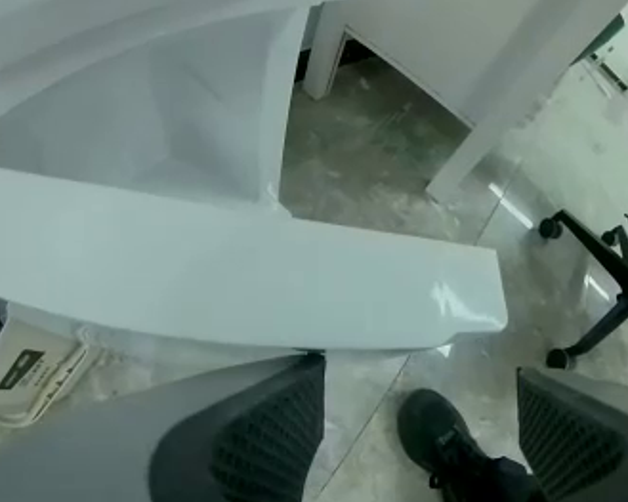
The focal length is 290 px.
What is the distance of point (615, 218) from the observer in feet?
2.596

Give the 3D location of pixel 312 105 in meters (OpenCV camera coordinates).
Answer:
(-0.021, -0.352, 0.682)

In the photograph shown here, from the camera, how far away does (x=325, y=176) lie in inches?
23.77

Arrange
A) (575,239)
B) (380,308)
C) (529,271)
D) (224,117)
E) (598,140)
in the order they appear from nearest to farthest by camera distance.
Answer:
(380,308) → (224,117) → (529,271) → (575,239) → (598,140)

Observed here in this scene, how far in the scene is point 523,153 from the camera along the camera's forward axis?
80.1 centimetres

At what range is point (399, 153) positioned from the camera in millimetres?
669

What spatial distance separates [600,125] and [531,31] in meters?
1.963

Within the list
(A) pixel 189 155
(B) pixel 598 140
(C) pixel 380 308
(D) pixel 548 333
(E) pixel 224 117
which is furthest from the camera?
(B) pixel 598 140

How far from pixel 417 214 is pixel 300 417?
58.2 centimetres

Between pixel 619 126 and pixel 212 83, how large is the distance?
9.955 feet

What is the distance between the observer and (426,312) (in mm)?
88

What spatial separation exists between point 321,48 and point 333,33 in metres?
0.046

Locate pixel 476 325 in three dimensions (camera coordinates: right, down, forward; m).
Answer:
(0.053, 0.027, 0.086)

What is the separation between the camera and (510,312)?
534 millimetres

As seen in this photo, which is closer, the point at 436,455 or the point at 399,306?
the point at 399,306

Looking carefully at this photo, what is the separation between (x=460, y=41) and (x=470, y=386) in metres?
0.645

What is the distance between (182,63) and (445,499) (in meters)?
0.714

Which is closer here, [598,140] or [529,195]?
[529,195]

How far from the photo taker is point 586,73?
1869 millimetres

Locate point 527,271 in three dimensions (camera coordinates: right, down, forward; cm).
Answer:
(52.4, 6.2, 58.7)

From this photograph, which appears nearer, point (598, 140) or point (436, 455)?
point (436, 455)

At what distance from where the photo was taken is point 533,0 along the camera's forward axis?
25.8cm

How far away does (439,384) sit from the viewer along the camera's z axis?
0.457 metres
